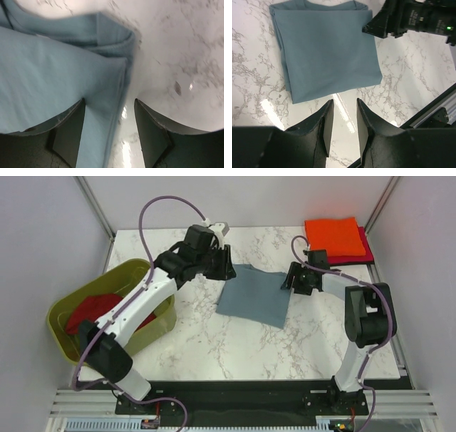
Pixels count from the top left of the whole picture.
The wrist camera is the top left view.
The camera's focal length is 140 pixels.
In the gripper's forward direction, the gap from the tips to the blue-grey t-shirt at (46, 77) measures 0.032 m.
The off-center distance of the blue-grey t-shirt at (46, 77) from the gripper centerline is 0.077 m to the left.
